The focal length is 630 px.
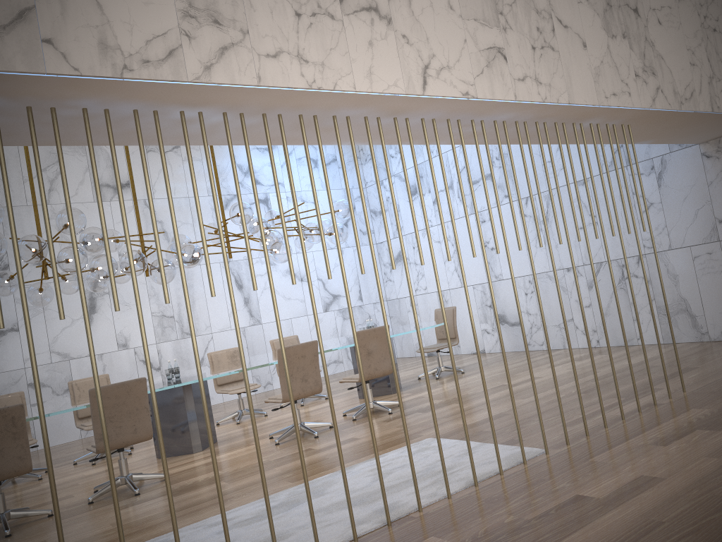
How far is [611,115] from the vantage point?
5408mm

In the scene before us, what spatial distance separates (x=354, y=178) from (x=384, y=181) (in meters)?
0.77

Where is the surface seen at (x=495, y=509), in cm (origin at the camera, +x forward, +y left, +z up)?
(357, -77, -136)

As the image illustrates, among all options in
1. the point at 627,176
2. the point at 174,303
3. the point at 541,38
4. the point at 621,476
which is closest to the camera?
the point at 621,476

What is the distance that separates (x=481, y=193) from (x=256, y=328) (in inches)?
189

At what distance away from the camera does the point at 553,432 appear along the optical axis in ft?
16.5

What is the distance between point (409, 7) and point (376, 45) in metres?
0.43

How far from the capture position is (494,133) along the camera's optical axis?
17.3 ft

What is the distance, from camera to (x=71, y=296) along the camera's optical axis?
10.00 meters

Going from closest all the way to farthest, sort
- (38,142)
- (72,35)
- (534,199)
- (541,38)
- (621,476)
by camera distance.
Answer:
1. (72,35)
2. (38,142)
3. (621,476)
4. (541,38)
5. (534,199)

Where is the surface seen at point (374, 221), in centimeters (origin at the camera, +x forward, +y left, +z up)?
(1356, -28, 106)

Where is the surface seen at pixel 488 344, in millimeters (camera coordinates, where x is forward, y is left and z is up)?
(11240, -2288, -1325)

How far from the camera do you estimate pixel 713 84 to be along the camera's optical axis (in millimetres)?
6154

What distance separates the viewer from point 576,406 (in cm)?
580

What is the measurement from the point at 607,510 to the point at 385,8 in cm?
312

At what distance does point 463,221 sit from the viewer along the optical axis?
11375 millimetres

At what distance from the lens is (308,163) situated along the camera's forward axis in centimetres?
367

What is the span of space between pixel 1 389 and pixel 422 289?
7.46 metres

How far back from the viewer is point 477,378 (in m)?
8.53

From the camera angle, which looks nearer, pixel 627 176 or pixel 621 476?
pixel 621 476

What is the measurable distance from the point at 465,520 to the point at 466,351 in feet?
27.4

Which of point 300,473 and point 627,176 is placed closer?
point 300,473

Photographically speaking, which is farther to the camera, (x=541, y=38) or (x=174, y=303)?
(x=174, y=303)
